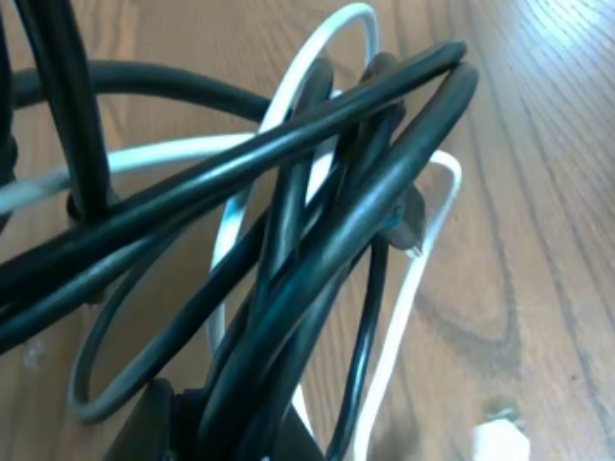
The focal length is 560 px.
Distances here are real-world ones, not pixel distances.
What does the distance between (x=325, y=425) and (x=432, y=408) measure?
5.1 cm

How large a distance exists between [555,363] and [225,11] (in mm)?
380

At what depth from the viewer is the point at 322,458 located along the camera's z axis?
0.07 meters

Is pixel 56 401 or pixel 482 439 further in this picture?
pixel 56 401

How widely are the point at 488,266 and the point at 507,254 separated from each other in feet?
0.04

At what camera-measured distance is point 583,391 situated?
0.28m

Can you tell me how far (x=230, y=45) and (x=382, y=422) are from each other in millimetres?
322

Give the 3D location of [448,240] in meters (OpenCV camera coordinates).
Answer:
(0.076, 0.005, 0.329)

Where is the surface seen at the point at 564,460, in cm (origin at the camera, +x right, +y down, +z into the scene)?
(10.7, 9.8, 26.1)

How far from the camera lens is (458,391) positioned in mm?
282

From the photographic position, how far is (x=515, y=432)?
270 mm

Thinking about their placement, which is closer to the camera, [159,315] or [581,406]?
[581,406]

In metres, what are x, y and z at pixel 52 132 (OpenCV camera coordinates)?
(-0.210, -0.081, 0.435)

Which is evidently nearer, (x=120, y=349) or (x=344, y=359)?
(x=344, y=359)

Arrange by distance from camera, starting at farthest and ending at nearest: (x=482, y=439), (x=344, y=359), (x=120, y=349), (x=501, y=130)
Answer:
1. (x=501, y=130)
2. (x=120, y=349)
3. (x=344, y=359)
4. (x=482, y=439)

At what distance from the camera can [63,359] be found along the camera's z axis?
0.32 metres

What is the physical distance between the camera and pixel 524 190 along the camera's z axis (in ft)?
1.12

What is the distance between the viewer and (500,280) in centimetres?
31.2

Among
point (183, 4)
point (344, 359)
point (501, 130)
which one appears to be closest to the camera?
point (344, 359)

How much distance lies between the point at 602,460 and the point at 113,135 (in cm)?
36.1

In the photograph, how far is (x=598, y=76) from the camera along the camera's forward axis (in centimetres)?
38.1

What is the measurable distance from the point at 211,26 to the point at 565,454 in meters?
0.40

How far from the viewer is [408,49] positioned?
424 millimetres
